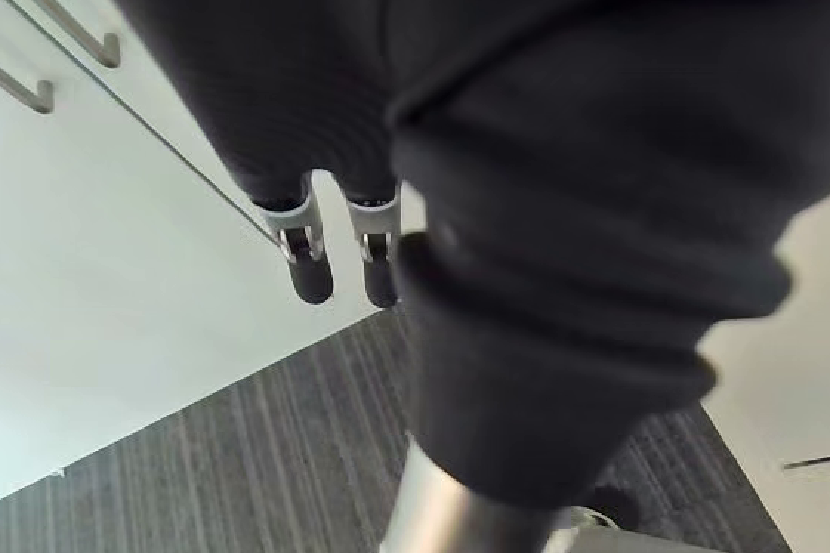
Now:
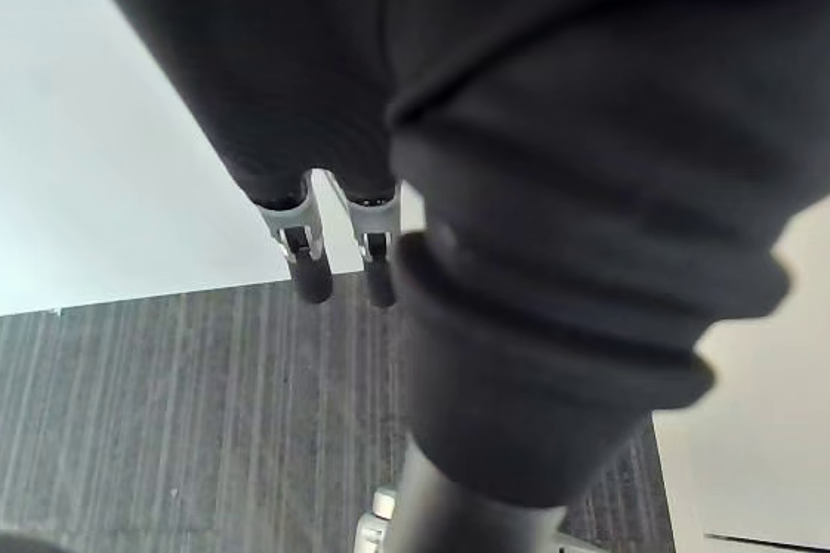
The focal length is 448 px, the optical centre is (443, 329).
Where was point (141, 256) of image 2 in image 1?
[123, 389]
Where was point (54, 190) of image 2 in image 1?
[15, 354]
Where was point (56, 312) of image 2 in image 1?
[60, 474]
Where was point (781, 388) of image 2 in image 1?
[810, 291]
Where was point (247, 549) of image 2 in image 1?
out of view
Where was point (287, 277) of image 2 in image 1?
[274, 358]
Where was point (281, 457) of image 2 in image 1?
[328, 541]
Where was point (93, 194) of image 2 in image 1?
[56, 345]
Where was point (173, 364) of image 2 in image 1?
[190, 485]
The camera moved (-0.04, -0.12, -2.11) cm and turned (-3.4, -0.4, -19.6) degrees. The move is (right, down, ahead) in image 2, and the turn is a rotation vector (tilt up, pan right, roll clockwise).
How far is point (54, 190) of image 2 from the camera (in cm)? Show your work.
Same point in image 1: (15, 354)
Lens distortion: small
Without the rotation = (15, 354) rotated by (3.4, 0.4, 19.6) degrees = (38, 183)
Parallax in x = 38 - 54 = -16 px
Pixels from centre = 38 - 443 = -405 px
Depth = (focal length * move right - pixels from centre * move ahead) / parallax = (448 * (-0.04) - (-405) * (-2.11)) / (-16) = (-17.92 - 854.55) / (-16) = -872.47 / (-16) = 54.5 cm
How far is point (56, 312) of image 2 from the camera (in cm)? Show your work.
Same point in image 1: (60, 474)
Lens distortion: small
Without the rotation = (60, 474) rotated by (3.4, 0.4, 19.6) degrees = (47, 312)
Parallax in x = 47 - 56 = -9 px, too small to triangulate
Depth by eye ~ 77.9 cm
